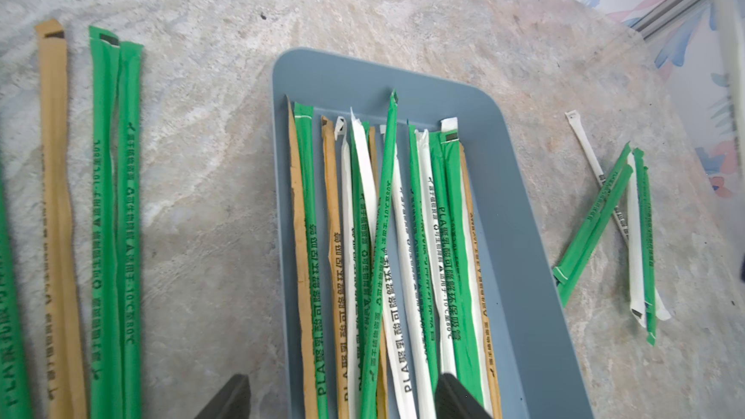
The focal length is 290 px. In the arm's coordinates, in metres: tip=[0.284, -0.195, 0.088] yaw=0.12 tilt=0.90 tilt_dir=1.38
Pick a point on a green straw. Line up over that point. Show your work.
Green straw: pixel (10, 335)
Going straight down, the gripper lands at: (301, 368)
Error right in the picture ≈ -0.125 m
Error up in the picture ≈ 0.014 m
Picture right, in the arm's axes = (cos(yaw), sin(yaw)) = (cos(0.12), sin(0.12)) = (0.993, 0.120)
Picture up, in the arm's axes = (-sin(yaw), cos(yaw)) = (-0.120, 0.993)
Move = error right × picture right + error up × picture up = -0.125 × (0.993, 0.120) + 0.014 × (-0.120, 0.993) = (-0.126, -0.001) m
Goal = tip + move = (0.284, -0.195) + (-0.126, -0.001) = (0.158, -0.196) m
Distance to move = √((-0.126)² + (-0.001)²) = 0.126 m
Already lined up (within 0.02 m)? 0.126 ≥ 0.02, so no
